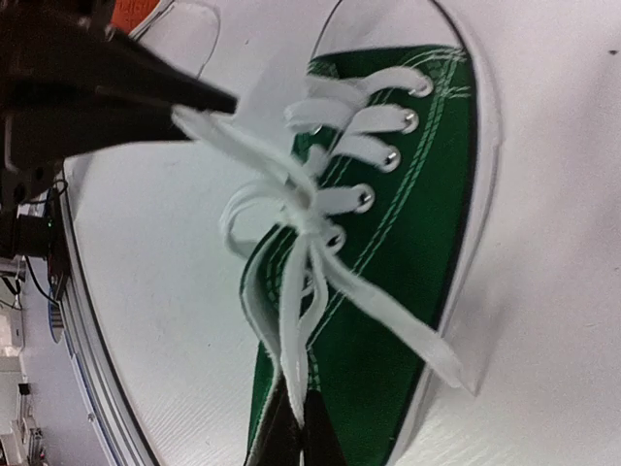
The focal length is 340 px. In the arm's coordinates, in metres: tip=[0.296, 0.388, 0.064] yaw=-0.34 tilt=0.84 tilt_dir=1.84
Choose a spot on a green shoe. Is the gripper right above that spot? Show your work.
Green shoe: at (404, 182)
Where the gripper would land: (369, 370)
Gap right in the image ≈ 0.020 m
Gap up in the image ≈ 0.077 m
Image right, in the arm's axes = (cos(yaw), sin(yaw)) = (cos(-0.34), sin(-0.34)) = (0.943, -0.333)
Image up, in the arm's axes = (-sin(yaw), cos(yaw)) = (0.333, 0.943)
Move = gap right × image right + gap up × image up = 0.020 × (0.943, -0.333) + 0.077 × (0.333, 0.943) = (0.045, 0.066) m
New position = tip + move = (0.296, 0.388) + (0.045, 0.066) = (0.341, 0.454) m
Length of the move = √(0.045² + 0.066²) = 0.080 m
Lined up (within 0.02 m)? 0.080 ≥ 0.02, so no
